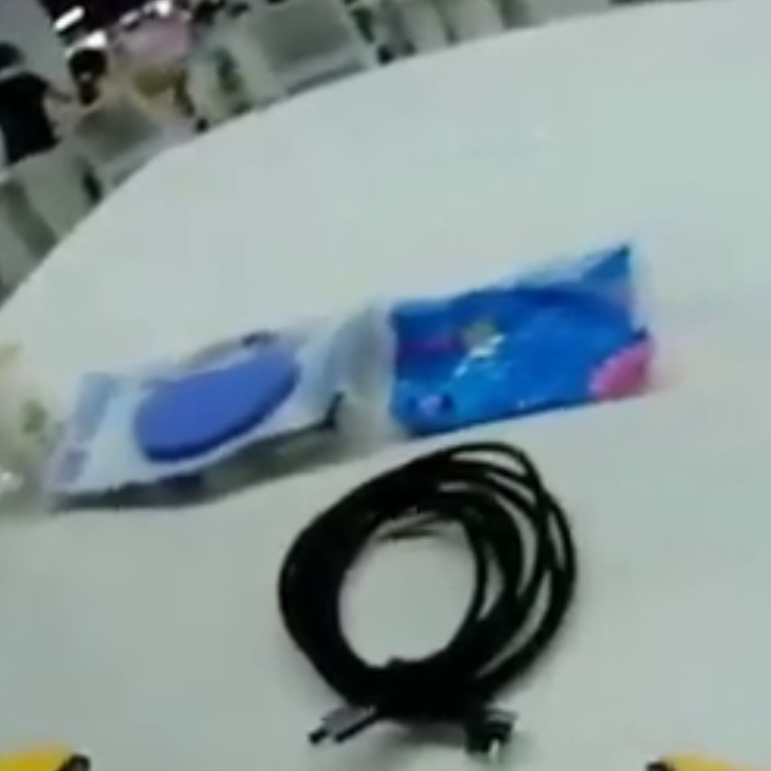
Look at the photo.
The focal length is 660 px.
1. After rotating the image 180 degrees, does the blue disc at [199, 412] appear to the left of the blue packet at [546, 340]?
no
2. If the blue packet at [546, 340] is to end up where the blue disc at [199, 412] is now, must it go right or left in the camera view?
left
